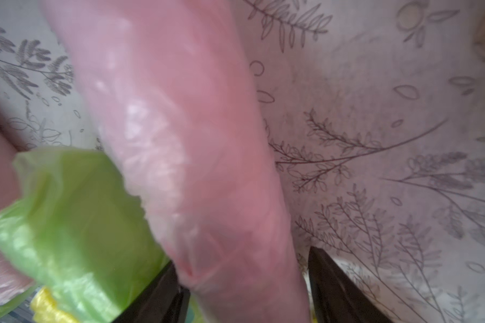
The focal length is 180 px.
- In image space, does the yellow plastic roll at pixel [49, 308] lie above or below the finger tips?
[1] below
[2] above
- 1
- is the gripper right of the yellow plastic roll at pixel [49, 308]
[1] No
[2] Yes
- 2
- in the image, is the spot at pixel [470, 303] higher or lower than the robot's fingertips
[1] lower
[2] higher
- 1
